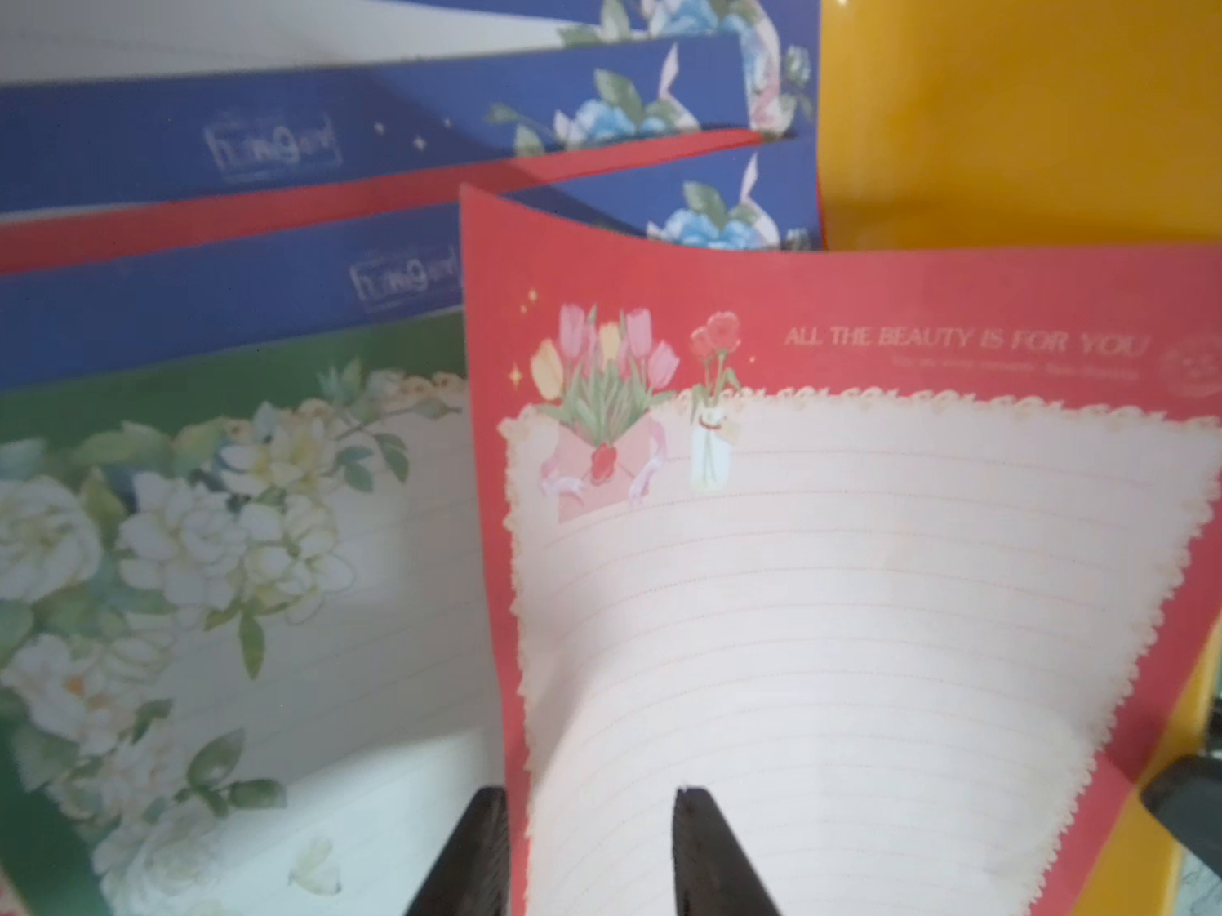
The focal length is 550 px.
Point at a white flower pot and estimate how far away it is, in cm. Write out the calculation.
Position in the image: (713, 451)
Edge pixels: (711, 406), (711, 491)
Span in the image = 491 − 406 = 85 px
Actual span ≈ 1.7 cm
Distance = focal length × actual span ÷ span in the image = 550 × 1.7 ÷ 85 = 11.0 cm
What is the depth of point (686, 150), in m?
0.108
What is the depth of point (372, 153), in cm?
8.5
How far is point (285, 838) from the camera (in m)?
0.102
